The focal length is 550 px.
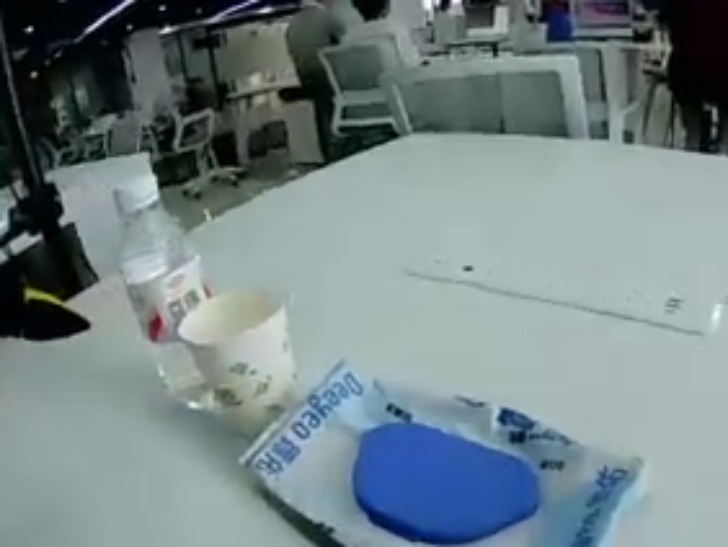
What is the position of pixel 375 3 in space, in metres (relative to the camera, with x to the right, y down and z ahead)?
(0.018, -1.732, 3.197)

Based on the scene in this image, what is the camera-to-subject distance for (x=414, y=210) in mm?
742

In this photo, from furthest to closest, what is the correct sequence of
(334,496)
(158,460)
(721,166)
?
1. (721,166)
2. (158,460)
3. (334,496)

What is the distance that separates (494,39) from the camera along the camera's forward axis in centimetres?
371.1

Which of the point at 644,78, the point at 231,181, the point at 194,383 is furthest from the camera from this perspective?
the point at 231,181

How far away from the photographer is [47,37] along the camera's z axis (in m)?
4.88

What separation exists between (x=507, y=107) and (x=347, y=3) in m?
3.10

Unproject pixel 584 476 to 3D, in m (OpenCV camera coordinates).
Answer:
(0.118, 0.108, 0.261)

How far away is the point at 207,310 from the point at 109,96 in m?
5.80

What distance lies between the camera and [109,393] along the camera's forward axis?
46.7 cm

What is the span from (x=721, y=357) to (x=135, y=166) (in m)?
2.21

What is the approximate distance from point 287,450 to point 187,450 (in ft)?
0.32

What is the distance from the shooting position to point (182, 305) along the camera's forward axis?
377 mm

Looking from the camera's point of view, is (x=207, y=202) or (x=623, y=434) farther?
(x=207, y=202)

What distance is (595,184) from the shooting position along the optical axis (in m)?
0.74

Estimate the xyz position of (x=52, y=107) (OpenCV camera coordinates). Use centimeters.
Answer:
(-335.4, -186.4, 497.5)

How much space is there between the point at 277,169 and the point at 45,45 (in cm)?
331.7

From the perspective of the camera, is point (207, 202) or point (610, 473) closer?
point (610, 473)

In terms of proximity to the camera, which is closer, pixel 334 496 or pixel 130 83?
pixel 334 496

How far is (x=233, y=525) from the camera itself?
299 mm

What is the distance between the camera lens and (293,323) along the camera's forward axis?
0.51 metres

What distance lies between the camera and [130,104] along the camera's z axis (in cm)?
513.2

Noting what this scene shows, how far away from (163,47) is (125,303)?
5524 mm
